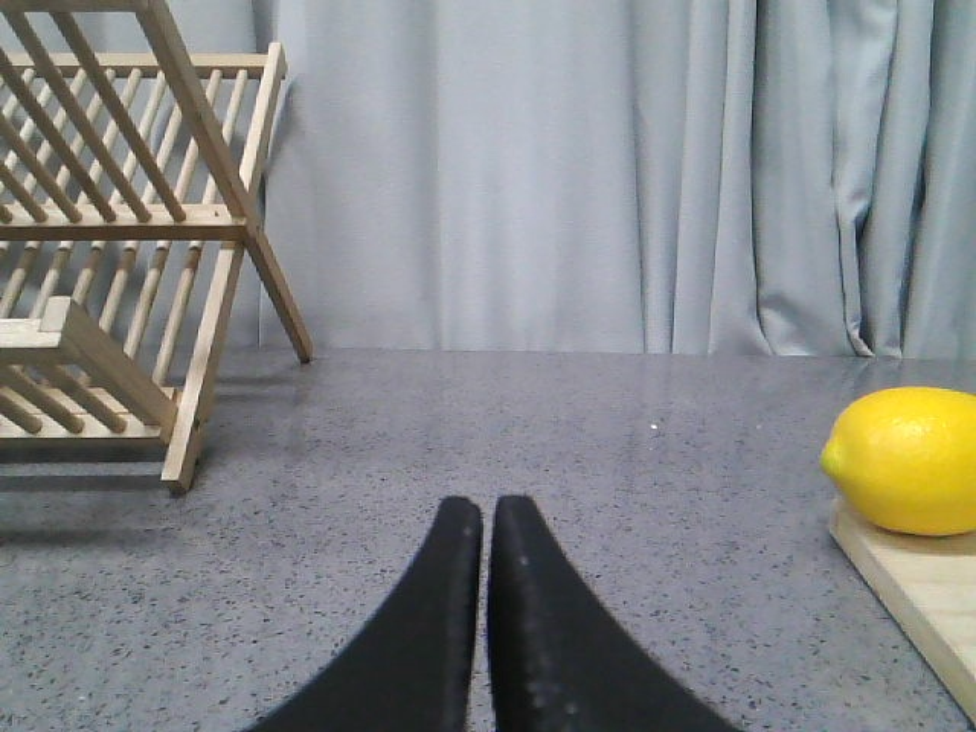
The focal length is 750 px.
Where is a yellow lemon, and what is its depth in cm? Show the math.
Pixel: (900, 453)
Opposite edges: (898, 388), (898, 531)
Size in pixels = 531 - 388 = 143 px
True size: about 6.1 cm
Distance from the camera = focal length * true size / size in pixels = 750 * 6.1 / 143 = 32.0 cm
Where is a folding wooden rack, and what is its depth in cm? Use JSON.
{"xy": [86, 342], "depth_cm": 33.4}
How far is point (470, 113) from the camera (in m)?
0.688
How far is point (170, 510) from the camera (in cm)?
39.4
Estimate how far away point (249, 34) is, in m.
0.651
